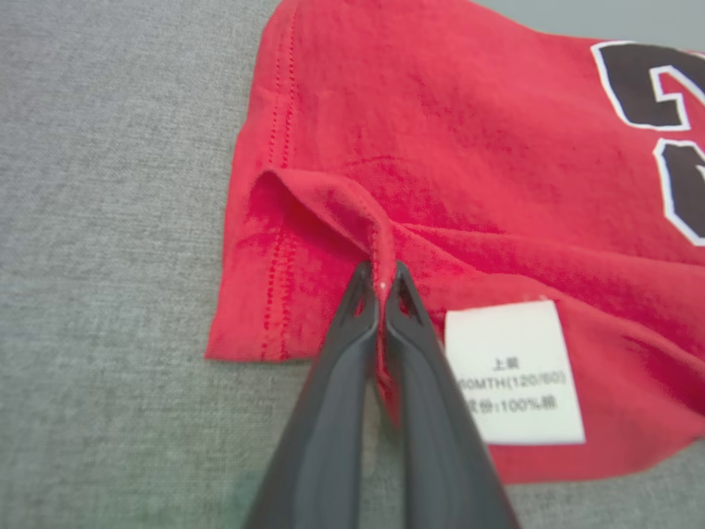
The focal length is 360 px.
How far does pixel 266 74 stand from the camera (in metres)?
0.127

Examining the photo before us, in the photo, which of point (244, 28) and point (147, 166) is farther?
point (244, 28)

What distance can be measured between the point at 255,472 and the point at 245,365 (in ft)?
0.079

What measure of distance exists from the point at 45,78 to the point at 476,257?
0.526ft

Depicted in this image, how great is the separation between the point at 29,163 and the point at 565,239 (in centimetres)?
16.6

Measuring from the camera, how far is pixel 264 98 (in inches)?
4.88

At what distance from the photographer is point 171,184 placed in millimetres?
113

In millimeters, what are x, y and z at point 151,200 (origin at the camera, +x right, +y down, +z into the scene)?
(-60, -19, 109)

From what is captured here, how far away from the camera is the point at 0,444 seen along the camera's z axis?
76mm

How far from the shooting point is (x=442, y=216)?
110 mm

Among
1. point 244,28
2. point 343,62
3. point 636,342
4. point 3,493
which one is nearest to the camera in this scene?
point 3,493

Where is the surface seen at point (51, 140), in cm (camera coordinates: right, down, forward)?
(-9.5, -3.9, 11.3)

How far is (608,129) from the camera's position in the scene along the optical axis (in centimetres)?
11.9

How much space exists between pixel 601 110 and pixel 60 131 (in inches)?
7.35

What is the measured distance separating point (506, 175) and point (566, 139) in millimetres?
26

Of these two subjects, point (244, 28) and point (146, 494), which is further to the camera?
point (244, 28)

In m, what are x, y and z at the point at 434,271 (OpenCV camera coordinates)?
(0.024, 0.002, 0.105)

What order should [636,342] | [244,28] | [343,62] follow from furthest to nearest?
[244,28] → [343,62] → [636,342]

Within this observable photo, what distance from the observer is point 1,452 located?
76 mm

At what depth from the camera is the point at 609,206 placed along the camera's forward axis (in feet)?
0.371

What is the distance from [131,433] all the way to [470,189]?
0.110 m

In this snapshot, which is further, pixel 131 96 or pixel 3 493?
pixel 131 96

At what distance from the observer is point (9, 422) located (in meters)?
0.078
